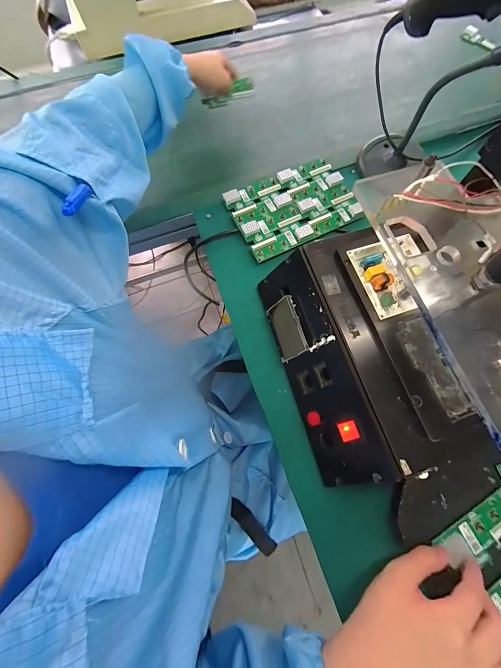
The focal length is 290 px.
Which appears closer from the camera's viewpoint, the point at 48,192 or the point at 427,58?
the point at 48,192

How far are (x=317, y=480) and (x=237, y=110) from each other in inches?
23.88

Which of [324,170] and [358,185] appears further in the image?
[324,170]

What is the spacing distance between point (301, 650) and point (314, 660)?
0.044 ft

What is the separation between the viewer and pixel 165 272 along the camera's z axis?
100.2 cm

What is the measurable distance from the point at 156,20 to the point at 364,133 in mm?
616

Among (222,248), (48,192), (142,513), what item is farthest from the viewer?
(222,248)

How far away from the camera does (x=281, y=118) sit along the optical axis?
521mm

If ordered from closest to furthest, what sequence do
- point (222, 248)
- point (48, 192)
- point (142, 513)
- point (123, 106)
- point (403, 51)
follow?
point (142, 513) < point (48, 192) < point (123, 106) < point (222, 248) < point (403, 51)

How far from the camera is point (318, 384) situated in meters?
0.356

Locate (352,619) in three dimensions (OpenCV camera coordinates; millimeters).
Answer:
(90, 238, 293)

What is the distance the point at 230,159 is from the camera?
1.652ft

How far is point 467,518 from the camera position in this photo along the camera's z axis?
326 mm

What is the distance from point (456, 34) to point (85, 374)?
3.470 ft

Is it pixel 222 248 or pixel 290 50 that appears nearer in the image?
pixel 222 248

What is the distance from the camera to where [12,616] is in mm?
159

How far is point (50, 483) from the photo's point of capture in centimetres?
18.4

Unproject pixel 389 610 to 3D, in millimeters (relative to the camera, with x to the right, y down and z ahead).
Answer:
(119, 225, 282)

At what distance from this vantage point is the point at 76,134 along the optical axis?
289 mm

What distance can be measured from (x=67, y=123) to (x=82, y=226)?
0.357ft

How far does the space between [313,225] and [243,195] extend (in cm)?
12.6

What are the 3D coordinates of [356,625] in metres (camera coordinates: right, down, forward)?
(0.092, 0.239, 0.289)

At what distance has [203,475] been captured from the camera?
34.5 centimetres
